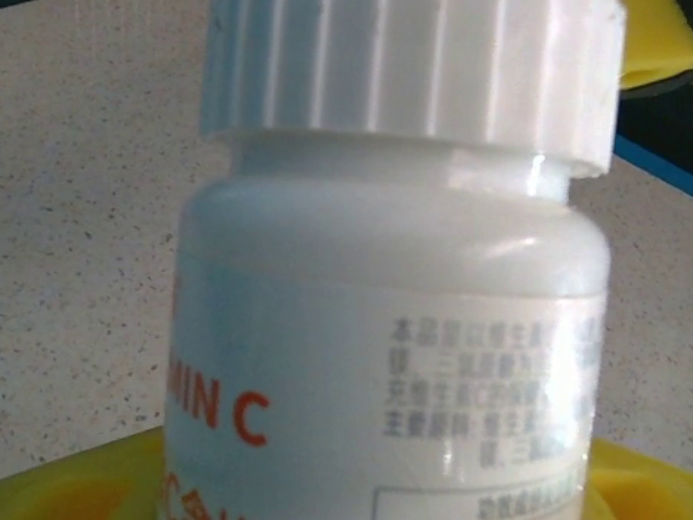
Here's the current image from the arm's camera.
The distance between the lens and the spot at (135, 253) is 35 centimetres.
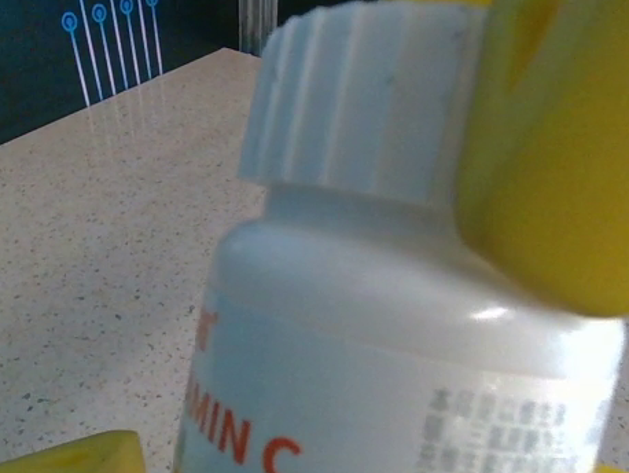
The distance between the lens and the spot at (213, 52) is 71 centimetres.
